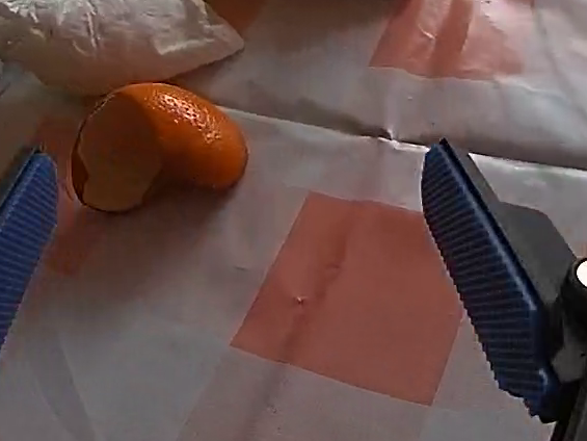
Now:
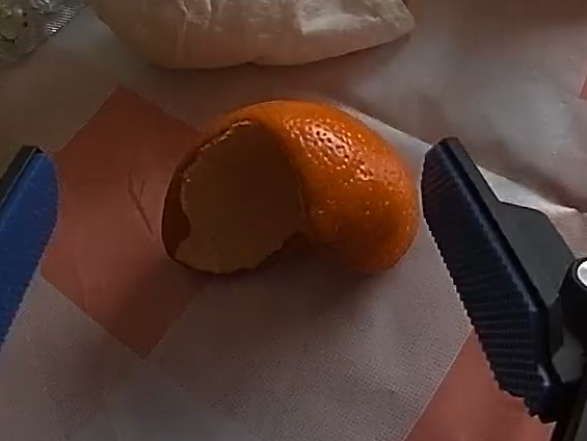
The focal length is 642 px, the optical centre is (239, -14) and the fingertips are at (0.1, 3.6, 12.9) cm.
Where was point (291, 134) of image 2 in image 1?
[141, 99]
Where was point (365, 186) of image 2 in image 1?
[200, 134]
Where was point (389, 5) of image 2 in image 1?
[220, 29]
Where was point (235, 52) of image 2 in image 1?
[118, 74]
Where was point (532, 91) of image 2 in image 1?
[333, 67]
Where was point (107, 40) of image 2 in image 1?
[35, 86]
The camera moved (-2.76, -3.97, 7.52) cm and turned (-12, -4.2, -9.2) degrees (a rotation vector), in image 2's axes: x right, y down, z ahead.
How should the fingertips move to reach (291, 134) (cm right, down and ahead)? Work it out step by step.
Match in image 1: (141, 99)
Lens distortion: small
Corrected for the turn = (141, 99) rotated by (12, 4.2, 9.2) degrees = (184, -49)
Disparity in y = -49 - 134 = -183 px
Pixels from centre = -49 - (-14) = -35 px
Depth = (focal length * move down - pixels from centre * move ahead) / disparity = (642 * (-3.97) - (-35) * 7.52) / (-183) = (-2548.74 - (-263.2)) / (-183) = -2285.54 / (-183) = 12.5 cm
Right of the camera = (x - centre x) * depth / focal length = (291 - 239) * 12.5 / 642 = 1.0 cm
Down from the camera = (y - centre y) * depth / focal length = (134 - (-14)) * 12.5 / 642 = 2.9 cm
From the fingertips = (right, down, depth) - fingertips = (1.0, 2.9, 12.5) - (0.1, 3.6, 12.9) = (0.9, -0.7, -0.4) cm
Between the fingers? yes
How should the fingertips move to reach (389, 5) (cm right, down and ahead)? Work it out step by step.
Match in image 1: (220, 29)
Lens distortion: small
Corrected for the turn = (220, 29) rotated by (12, 4.2, 9.2) degrees = (271, -105)
Disparity in x = 271 - 389 = -118 px
Pixels from centre = 271 - 239 = 32 px
Depth = (focal length * move right - pixels from centre * move ahead) / disparity = (642 * (-2.76) - 32 * 7.52) / (-118) = (-1771.92 - 240.64) / (-118) = -2012.56 / (-118) = 17.1 cm
Right of the camera = (x - centre x) * depth / focal length = (389 - 239) * 17.1 / 642 = 4.0 cm
Down from the camera = (y - centre y) * depth / focal length = (5 - (-14)) * 17.1 / 642 = 0.5 cm
From the fingertips = (right, down, depth) - fingertips = (4.0, 0.5, 17.1) - (0.1, 3.6, 12.9) = (3.9, -3.1, 4.2) cm
Between the fingers? no
